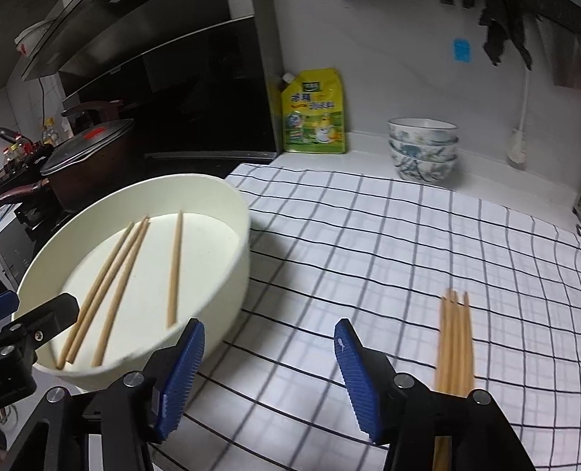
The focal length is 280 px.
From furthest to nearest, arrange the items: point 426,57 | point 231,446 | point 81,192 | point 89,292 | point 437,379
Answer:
point 426,57 → point 81,192 → point 89,292 → point 437,379 → point 231,446

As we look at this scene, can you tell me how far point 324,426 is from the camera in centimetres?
16.6

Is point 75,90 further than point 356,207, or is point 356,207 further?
point 75,90

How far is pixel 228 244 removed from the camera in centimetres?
30.2

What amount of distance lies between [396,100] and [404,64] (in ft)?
0.244

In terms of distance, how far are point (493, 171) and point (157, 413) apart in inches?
23.30

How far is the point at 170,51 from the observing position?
468 millimetres

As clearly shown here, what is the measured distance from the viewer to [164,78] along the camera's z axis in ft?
1.702

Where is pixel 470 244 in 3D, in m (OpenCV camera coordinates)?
(0.230, 0.006, 0.301)

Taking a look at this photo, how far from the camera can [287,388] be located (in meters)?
0.194

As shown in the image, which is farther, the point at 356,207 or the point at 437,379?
the point at 356,207

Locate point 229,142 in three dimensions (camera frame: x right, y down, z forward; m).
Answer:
(-0.129, -0.206, 0.575)

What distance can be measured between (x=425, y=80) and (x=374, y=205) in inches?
10.81

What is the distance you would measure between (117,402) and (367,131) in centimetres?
56.1

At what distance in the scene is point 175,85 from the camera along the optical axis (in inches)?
20.64

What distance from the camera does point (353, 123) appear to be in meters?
0.516

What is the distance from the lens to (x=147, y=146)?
2.228 feet

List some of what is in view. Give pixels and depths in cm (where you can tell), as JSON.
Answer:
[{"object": "basin", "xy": [238, 243]}, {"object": "checked cloth", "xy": [381, 248], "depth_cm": 31.1}]
